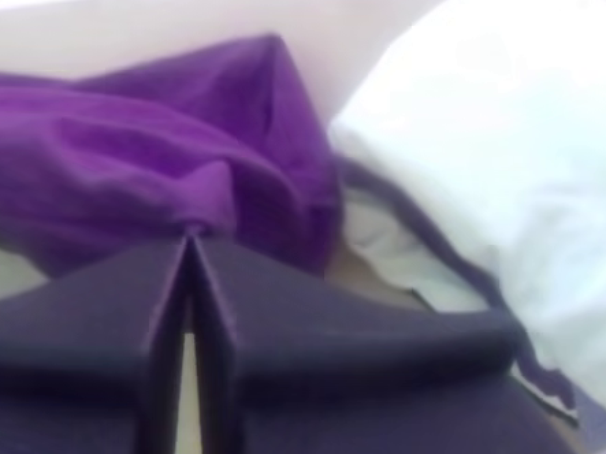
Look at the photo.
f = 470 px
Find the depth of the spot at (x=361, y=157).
Somewhere near 26.0 cm.
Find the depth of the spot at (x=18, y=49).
Somewhere near 44.5 cm.
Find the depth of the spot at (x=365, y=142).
Somewhere near 25.0 cm.
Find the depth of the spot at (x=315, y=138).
Somewhere near 33.3 cm.
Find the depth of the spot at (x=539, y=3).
Somewhere near 24.8 cm.
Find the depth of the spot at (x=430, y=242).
Somewhere near 30.3 cm.
